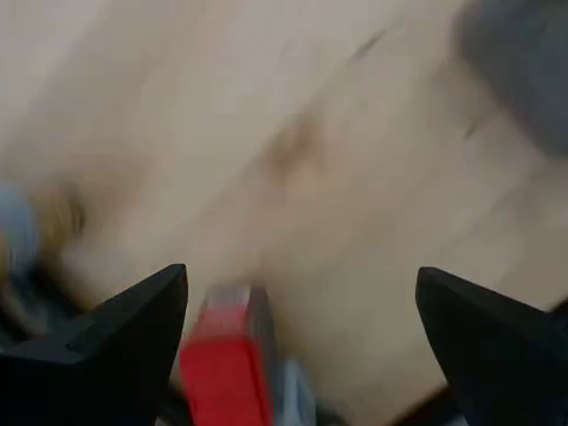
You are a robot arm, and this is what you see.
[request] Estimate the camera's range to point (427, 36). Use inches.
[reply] 9.9 in
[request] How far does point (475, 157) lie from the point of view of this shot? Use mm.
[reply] 270 mm
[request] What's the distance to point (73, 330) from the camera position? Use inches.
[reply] 2.6 in
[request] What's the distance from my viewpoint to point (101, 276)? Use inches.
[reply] 11.6 in
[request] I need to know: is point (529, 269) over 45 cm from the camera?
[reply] Nope
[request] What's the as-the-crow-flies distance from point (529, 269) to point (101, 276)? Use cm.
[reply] 32.5 cm
